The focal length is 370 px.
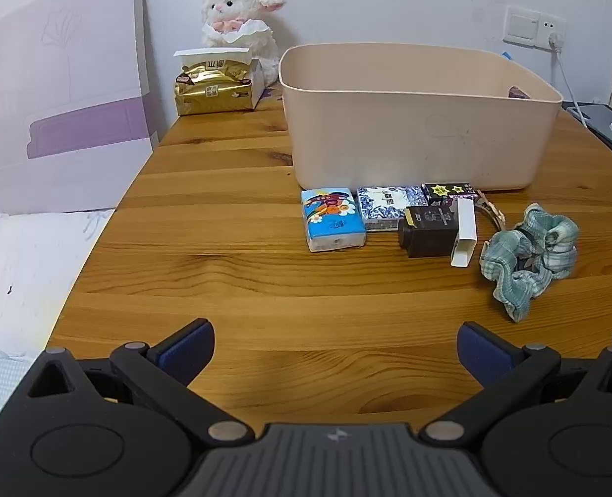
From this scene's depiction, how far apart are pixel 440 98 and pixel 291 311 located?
21.5cm

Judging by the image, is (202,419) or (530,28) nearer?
(202,419)

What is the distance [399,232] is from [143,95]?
2.077ft

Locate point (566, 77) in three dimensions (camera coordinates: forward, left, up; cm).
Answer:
(69.8, -65.9, 43.6)

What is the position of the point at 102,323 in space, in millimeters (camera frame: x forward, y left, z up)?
(275, 173, -64)

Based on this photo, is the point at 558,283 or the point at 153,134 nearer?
the point at 558,283

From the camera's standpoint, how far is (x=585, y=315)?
243 mm

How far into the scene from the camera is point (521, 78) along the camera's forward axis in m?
0.38

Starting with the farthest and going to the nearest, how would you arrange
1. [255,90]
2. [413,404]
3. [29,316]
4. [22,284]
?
[22,284]
[29,316]
[255,90]
[413,404]

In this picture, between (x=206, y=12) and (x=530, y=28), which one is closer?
(x=206, y=12)

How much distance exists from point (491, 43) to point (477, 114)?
0.58 m

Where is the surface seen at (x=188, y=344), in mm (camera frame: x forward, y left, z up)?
(122, 41, -33)

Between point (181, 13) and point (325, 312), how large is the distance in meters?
0.72

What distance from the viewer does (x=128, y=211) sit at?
388 millimetres

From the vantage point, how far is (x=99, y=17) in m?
0.57

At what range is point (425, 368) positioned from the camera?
23.3 cm

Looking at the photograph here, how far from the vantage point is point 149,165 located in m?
0.46

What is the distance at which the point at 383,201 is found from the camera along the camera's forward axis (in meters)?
0.33

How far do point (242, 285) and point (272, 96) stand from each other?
16.85 inches

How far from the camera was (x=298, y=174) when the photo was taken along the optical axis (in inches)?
14.56

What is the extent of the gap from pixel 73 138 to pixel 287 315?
74.9cm

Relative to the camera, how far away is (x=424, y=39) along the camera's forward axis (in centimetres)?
68.2

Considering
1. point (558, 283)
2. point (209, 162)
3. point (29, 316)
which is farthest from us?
point (29, 316)
